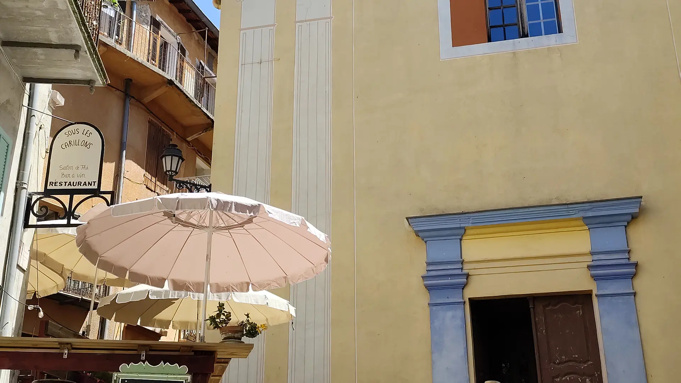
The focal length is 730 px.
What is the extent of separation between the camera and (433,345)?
8211 mm

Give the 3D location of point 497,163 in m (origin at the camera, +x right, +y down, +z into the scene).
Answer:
(1.88, -0.34, 8.74)

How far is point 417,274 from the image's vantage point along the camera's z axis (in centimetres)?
855

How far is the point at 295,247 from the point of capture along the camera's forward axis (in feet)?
21.8

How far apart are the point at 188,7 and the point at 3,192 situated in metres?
11.4

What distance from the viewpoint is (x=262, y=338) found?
28.7ft

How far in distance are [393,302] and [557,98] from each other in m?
3.15

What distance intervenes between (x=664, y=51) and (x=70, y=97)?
10.6 meters

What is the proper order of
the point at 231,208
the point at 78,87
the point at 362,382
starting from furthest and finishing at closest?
1. the point at 78,87
2. the point at 362,382
3. the point at 231,208

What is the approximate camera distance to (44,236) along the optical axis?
899 cm

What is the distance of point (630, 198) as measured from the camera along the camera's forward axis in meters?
7.98

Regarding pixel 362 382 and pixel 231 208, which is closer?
pixel 231 208

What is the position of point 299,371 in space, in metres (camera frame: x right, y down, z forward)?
(-0.47, 2.08, 8.48)

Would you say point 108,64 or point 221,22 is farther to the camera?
point 108,64

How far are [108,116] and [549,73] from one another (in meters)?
9.57

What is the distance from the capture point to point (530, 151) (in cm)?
869

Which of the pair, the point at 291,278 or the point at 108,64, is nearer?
the point at 291,278

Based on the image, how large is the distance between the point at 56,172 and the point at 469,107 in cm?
497

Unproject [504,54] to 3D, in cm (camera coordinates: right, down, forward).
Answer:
(205, -172, 918)

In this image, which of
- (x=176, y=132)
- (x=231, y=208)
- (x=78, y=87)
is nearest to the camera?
(x=231, y=208)

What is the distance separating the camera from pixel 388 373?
27.2 feet

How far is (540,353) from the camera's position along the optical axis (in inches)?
317

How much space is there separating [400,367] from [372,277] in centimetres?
110
